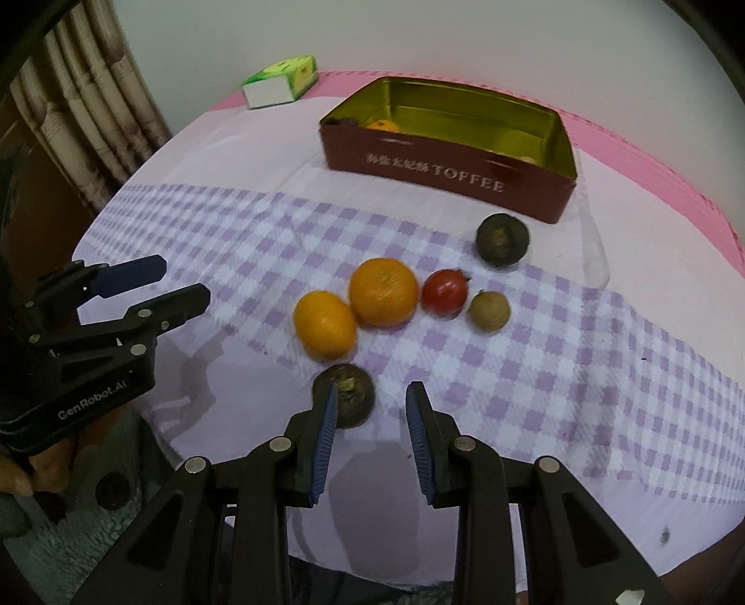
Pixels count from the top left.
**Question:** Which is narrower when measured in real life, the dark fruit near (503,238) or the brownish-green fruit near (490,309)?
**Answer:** brownish-green fruit

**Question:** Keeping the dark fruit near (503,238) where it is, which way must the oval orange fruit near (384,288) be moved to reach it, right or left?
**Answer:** right

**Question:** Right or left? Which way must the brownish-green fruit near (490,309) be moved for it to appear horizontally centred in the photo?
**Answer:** left

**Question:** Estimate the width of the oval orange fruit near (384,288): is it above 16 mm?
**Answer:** yes

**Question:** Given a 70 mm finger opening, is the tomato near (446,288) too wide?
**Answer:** no

